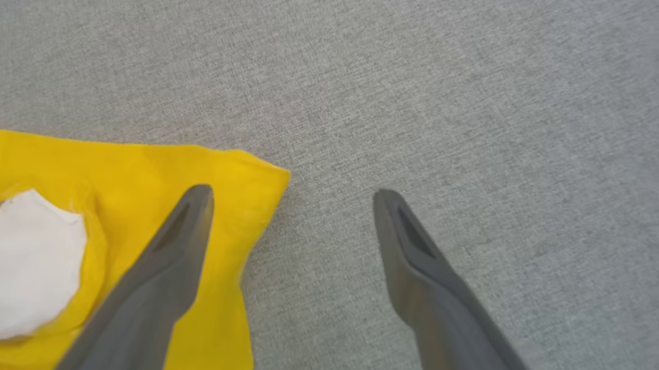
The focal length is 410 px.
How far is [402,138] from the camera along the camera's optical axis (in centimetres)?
15.9

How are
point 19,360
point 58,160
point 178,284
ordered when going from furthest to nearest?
1. point 58,160
2. point 19,360
3. point 178,284

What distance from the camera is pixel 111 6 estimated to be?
0.18 m

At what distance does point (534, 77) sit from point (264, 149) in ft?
0.35

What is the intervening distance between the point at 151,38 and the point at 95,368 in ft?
0.51

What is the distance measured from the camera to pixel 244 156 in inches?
5.77

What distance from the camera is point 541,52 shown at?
168mm

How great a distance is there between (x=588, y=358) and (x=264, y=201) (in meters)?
0.12

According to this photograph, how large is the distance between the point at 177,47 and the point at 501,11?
138 mm

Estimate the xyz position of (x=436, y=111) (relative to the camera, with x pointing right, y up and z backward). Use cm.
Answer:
(4.1, 2.8, -16.1)

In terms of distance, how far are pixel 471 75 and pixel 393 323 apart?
0.10 meters

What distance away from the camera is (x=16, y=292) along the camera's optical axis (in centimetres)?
12.6

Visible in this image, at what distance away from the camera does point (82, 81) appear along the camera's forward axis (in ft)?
0.55

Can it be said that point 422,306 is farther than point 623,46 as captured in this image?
No

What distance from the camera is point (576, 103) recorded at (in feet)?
0.53

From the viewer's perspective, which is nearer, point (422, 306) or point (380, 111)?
point (422, 306)

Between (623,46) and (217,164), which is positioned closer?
(217,164)

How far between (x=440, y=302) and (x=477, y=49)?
0.410 feet

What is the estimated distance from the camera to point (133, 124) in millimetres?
161

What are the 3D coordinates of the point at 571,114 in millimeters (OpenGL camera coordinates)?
(90, 27, -161)

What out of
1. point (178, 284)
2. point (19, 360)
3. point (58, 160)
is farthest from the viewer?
point (58, 160)

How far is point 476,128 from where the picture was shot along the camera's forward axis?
0.16 m

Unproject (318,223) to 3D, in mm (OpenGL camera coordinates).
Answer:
(-4, -14, -152)
